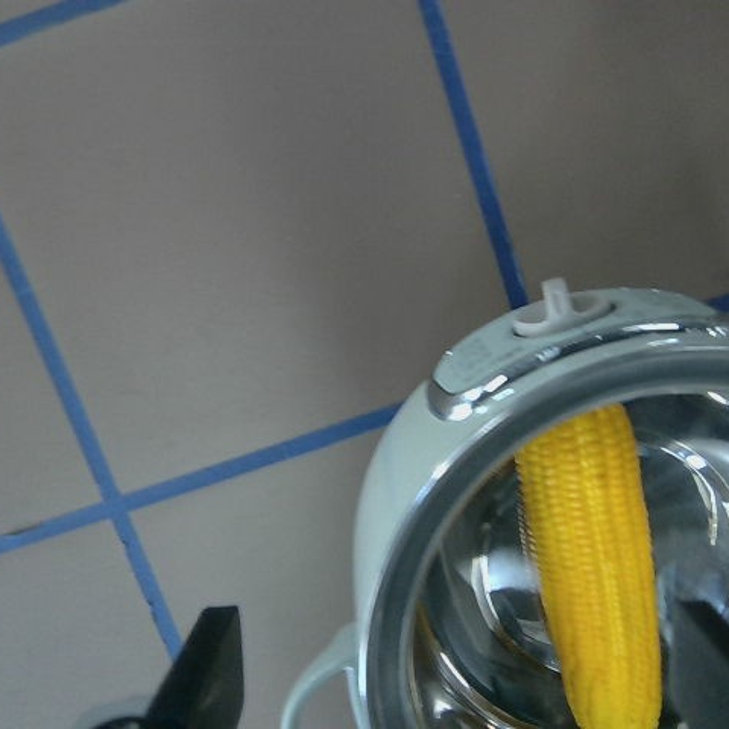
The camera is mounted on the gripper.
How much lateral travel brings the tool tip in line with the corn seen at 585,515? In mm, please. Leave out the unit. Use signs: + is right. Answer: +66
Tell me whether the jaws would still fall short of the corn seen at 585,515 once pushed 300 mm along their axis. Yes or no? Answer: no
